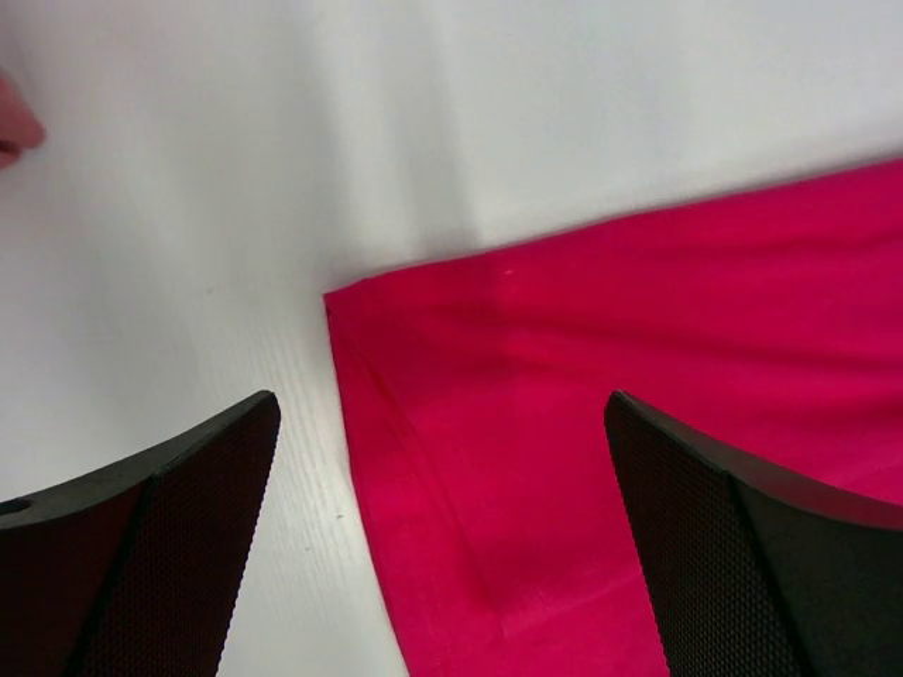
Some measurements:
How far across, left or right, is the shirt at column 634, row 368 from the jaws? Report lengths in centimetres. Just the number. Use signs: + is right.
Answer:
+8.4
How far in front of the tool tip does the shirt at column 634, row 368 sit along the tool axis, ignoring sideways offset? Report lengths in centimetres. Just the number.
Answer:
6.5
